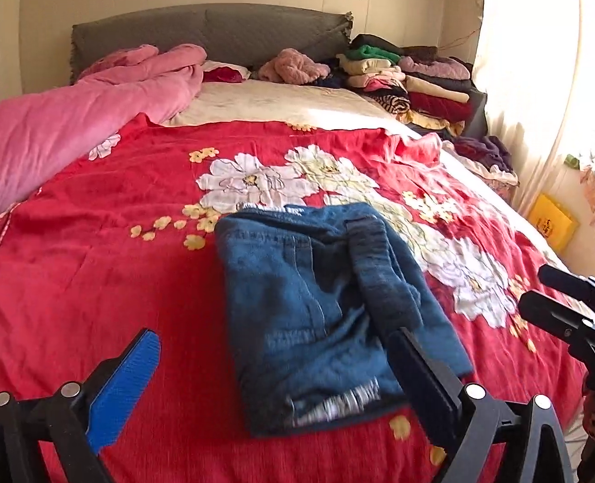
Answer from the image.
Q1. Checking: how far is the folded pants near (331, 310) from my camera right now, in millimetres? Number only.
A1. 177

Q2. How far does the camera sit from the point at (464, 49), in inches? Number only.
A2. 61.2

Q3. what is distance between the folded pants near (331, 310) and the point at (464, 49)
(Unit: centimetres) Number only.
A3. 248.5

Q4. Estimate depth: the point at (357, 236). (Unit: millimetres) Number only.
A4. 223

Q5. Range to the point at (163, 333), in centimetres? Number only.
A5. 19.4

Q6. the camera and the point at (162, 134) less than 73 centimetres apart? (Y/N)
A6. Y

